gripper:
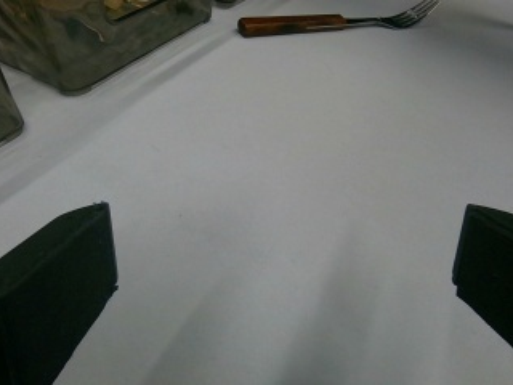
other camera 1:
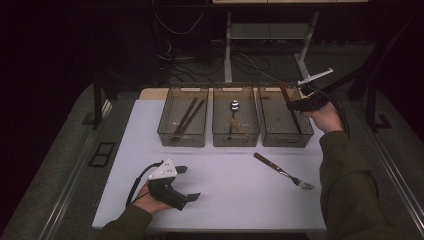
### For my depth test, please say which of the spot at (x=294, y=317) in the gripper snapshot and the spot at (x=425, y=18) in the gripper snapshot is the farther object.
Measured from the camera, the farther of the spot at (x=294, y=317) in the gripper snapshot and the spot at (x=425, y=18) in the gripper snapshot is the spot at (x=425, y=18) in the gripper snapshot.

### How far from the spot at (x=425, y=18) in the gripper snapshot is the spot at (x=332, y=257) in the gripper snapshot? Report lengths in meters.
Going straight from the spot at (x=332, y=257) in the gripper snapshot to the spot at (x=425, y=18) in the gripper snapshot covers 0.326 m.

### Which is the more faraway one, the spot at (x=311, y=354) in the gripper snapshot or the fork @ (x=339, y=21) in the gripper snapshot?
When the spot at (x=311, y=354) in the gripper snapshot and the fork @ (x=339, y=21) in the gripper snapshot are compared by camera distance, the farther is the fork @ (x=339, y=21) in the gripper snapshot.

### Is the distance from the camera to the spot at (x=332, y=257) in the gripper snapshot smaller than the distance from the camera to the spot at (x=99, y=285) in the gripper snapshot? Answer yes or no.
no

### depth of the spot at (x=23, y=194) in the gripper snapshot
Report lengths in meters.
The range from the camera to the spot at (x=23, y=194) in the gripper snapshot is 0.156 m.

